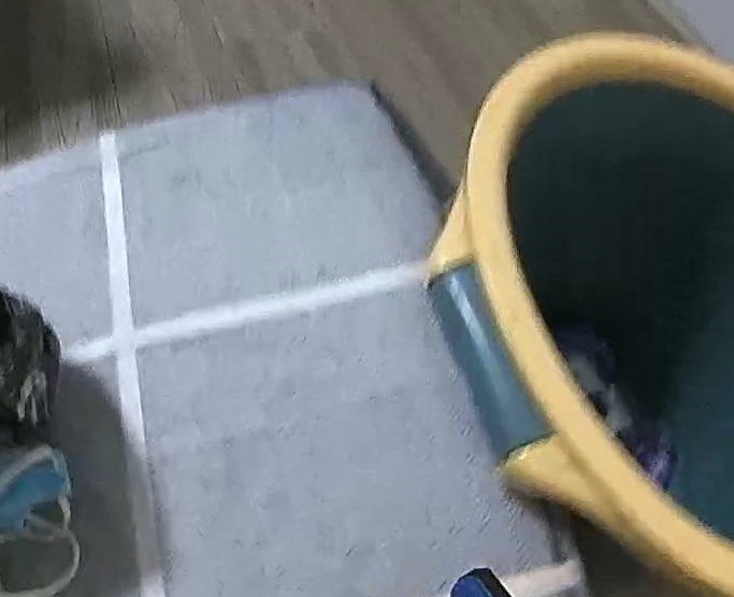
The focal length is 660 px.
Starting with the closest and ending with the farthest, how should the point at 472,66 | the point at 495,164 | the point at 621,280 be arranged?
the point at 495,164 → the point at 621,280 → the point at 472,66

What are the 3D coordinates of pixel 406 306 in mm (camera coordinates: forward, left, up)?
(243, -15, -3)

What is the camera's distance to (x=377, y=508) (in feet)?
0.680

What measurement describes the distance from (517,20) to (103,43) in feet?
1.563

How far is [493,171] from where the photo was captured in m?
0.238

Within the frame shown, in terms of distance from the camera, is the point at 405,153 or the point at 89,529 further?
the point at 405,153

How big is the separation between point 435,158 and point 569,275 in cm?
22.0

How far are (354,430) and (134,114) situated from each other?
497mm

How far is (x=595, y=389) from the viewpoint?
1.450 ft

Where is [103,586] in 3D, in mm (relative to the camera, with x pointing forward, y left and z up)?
(187, 83, -94)

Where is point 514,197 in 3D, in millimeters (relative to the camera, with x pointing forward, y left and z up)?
(287, -66, 45)

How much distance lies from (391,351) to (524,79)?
0.439ft

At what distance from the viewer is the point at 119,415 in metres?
0.217

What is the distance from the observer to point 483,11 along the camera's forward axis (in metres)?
0.735

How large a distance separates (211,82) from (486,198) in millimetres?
482

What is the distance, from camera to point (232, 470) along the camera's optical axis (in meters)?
0.211

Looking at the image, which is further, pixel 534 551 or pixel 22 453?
pixel 534 551

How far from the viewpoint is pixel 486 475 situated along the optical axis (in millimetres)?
214

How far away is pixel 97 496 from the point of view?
20.2 centimetres

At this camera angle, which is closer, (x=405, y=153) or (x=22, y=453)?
(x=22, y=453)

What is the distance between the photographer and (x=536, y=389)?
196 millimetres

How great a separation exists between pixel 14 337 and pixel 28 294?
0.054m

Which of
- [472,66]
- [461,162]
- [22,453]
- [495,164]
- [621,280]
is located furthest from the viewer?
[472,66]
